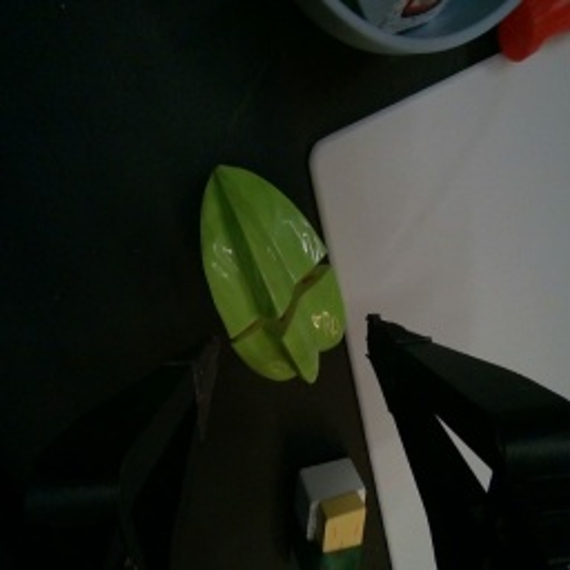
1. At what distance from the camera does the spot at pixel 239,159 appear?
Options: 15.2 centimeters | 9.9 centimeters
15.2 centimeters
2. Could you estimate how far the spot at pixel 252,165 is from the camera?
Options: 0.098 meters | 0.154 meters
0.154 meters
